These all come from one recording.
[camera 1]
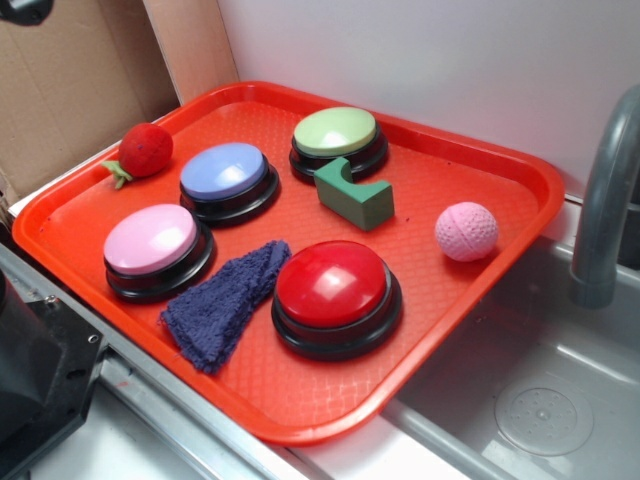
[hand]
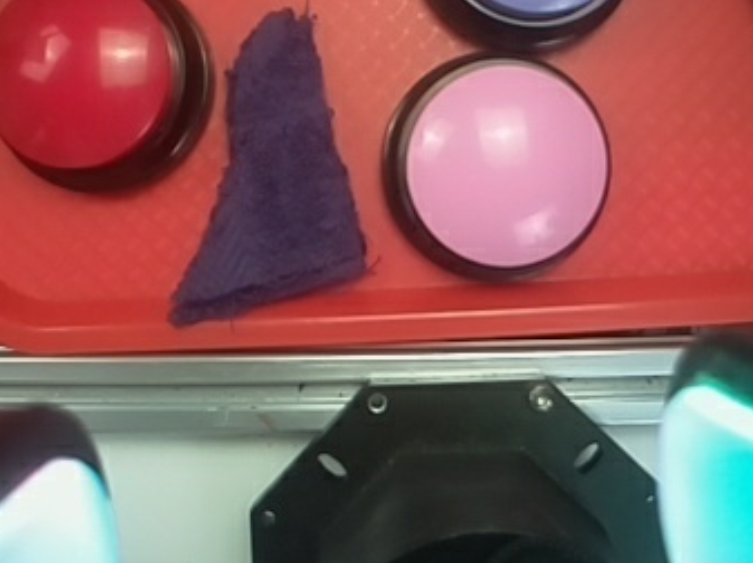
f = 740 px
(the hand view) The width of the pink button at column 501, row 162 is 78 mm.
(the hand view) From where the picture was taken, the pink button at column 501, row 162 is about 251 mm away.
